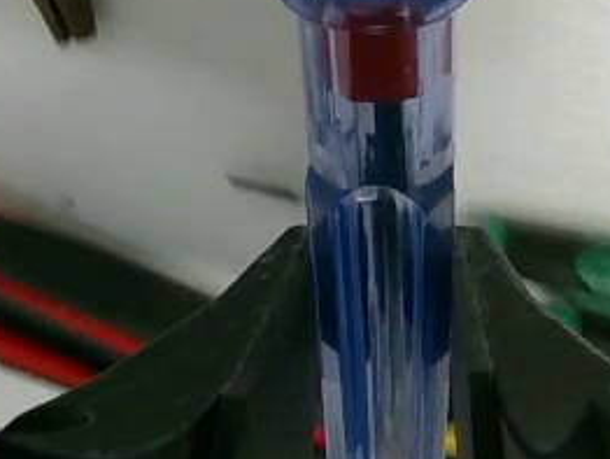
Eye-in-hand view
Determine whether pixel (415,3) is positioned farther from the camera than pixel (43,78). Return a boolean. False
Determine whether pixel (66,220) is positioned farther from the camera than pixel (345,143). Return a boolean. True
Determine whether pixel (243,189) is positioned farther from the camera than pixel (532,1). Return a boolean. True
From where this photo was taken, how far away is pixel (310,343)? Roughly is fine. It's about 0.12 metres away.
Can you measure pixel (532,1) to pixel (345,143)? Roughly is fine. Best guess: 0.05 metres.
